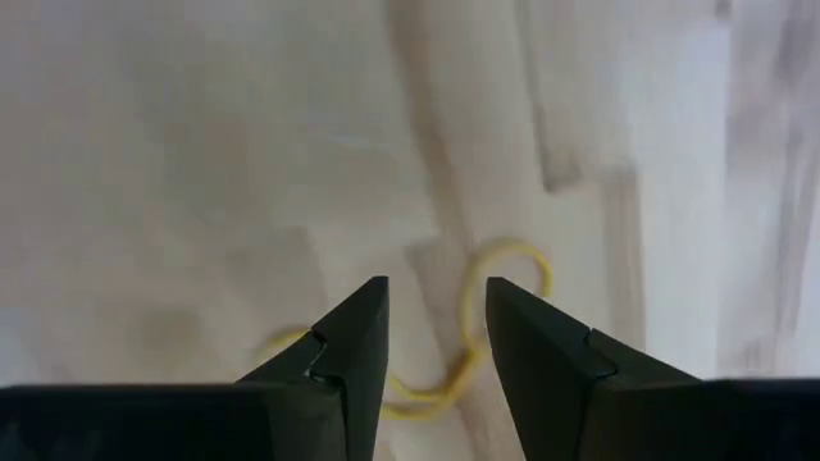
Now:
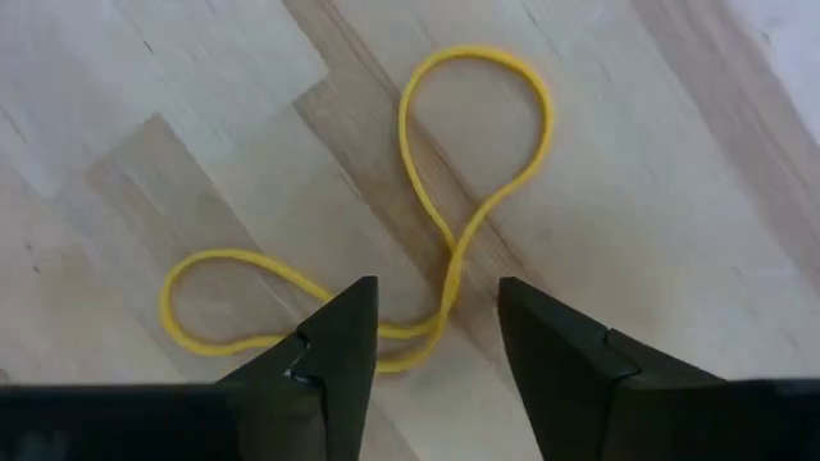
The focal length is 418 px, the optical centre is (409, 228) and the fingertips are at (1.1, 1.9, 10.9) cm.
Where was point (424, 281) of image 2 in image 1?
[444, 369]
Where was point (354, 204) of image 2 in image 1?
[422, 320]
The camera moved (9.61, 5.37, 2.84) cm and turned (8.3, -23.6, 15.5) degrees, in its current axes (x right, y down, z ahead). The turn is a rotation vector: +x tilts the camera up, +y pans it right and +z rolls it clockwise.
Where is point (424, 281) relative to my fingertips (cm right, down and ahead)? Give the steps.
Same point in image 1: (444, 369)
Lens distortion: small
Without the rotation = (444, 369) rotated by (-8.3, 23.6, -15.5) degrees = (700, 425)
Shift in x = 700 - 424 = 276 px
Pixels from centre = 700 - 409 = 291 px
Depth = (focal length × move right - pixels from centre × move ahead) / shift = (418 × 9.61 - 291 × 2.84) / 276 = (4016.98 - 826.44) / 276 = 3190.54 / 276 = 11.6 cm
Right of the camera = (x - centre x) × depth / focal length = (424 - 409) × 11.6 / 418 = 0.4 cm
Down from the camera = (y - centre y) × depth / focal length = (281 - 228) × 11.6 / 418 = 1.5 cm
From the fingertips = (right, down, depth) - fingertips = (0.4, 1.5, 11.6) - (1.1, 1.9, 10.9) = (-0.7, -0.4, 0.7) cm
Between the fingers? maybe
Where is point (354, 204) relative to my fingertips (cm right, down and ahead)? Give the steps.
Same point in image 1: (422, 320)
Lens distortion: small
Without the rotation = (422, 320) rotated by (-8.3, 23.6, -15.5) degrees = (650, 368)
Shift in x = 650 - 354 = 296 px
Pixels from centre = 650 - 409 = 241 px
Depth = (focal length × move right - pixels from centre × move ahead) / shift = (418 × 9.61 - 241 × 2.84) / 296 = (4016.98 - 684.44) / 296 = 3332.54 / 296 = 11.3 cm
Right of the camera = (x - centre x) × depth / focal length = (354 - 409) × 11.3 / 418 = -1.5 cm
Down from the camera = (y - centre y) × depth / focal length = (204 - 228) × 11.3 / 418 = -0.6 cm
From the fingertips = (right, down, depth) - fingertips = (-1.5, -0.6, 11.3) - (1.1, 1.9, 10.9) = (-2.6, -2.5, 0.4) cm
Between the fingers? no
